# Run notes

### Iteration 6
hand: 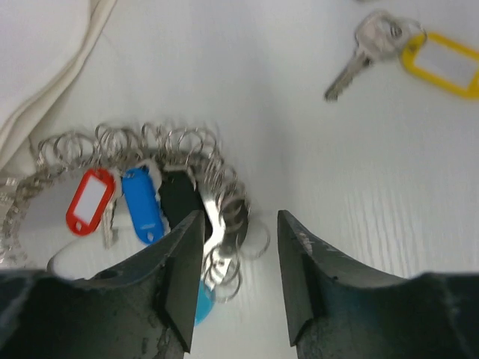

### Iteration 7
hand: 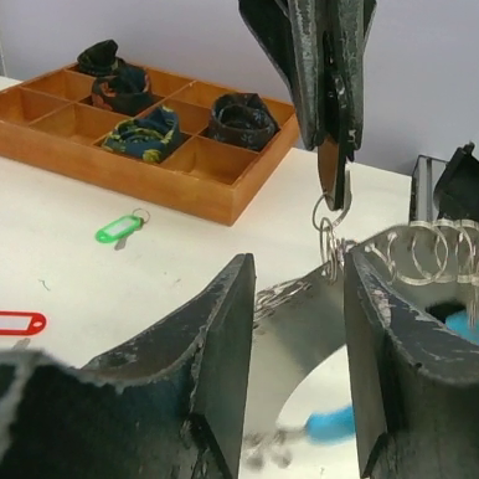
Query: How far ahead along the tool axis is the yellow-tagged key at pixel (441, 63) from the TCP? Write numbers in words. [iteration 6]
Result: six centimetres
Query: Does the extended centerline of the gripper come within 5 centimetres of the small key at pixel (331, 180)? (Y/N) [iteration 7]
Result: Y
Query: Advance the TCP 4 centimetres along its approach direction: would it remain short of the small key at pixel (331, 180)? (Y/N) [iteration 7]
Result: N
